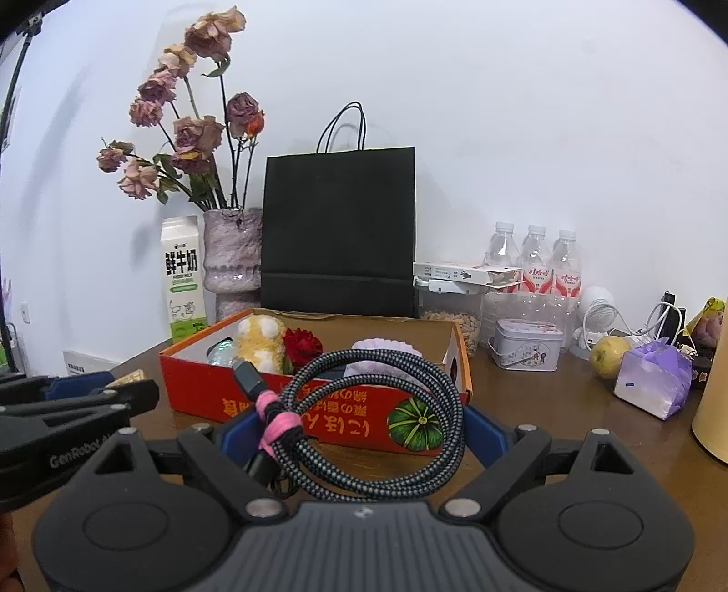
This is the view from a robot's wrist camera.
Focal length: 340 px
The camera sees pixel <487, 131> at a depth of 506 mm.
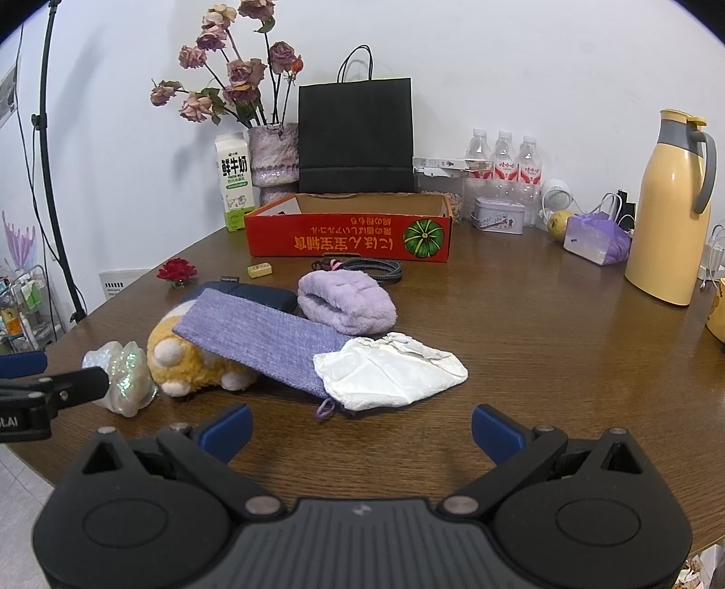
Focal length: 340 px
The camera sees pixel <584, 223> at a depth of 499 mm.
